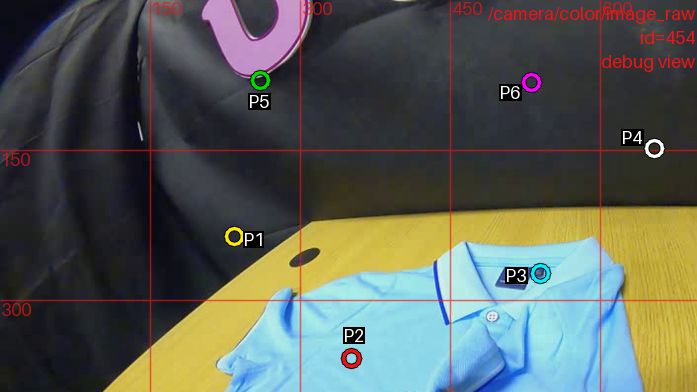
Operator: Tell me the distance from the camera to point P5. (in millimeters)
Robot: 494 mm.
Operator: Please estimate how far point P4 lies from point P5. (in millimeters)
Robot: 568 mm.
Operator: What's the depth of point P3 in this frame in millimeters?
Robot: 234 mm.
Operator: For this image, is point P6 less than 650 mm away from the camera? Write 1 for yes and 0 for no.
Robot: 1
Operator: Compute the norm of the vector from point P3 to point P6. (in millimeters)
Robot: 232 mm.
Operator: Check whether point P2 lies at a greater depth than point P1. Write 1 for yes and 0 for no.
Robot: 0
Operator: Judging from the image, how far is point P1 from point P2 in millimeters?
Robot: 575 mm.
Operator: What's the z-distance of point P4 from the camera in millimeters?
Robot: 224 mm.
